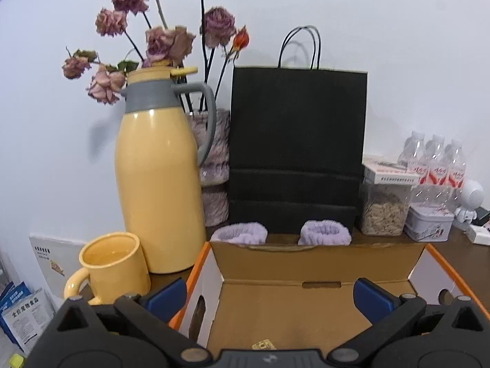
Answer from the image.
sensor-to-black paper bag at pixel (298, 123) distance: 0.446 meters
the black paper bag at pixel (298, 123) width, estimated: 0.251 meters
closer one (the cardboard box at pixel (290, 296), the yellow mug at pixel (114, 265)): the yellow mug
